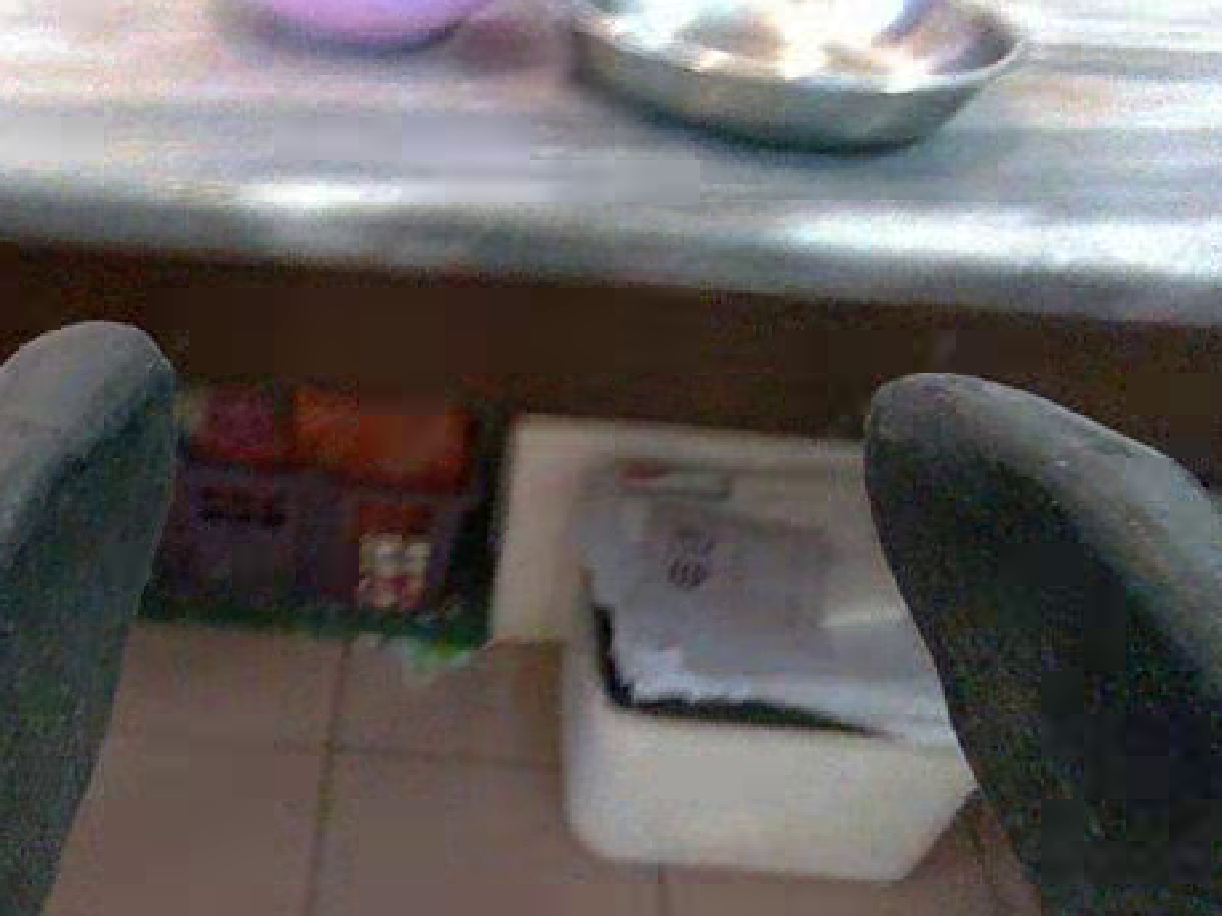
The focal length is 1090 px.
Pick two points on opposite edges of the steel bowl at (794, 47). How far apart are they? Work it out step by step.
Physical size ≈ 12.7 cm
Edges: (569, 15), (996, 76)
Size in pixels = √((996 − 569)² + (76 − 15)²) = 431 px
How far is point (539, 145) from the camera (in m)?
0.311
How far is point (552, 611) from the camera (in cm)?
98.5
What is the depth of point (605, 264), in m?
0.292
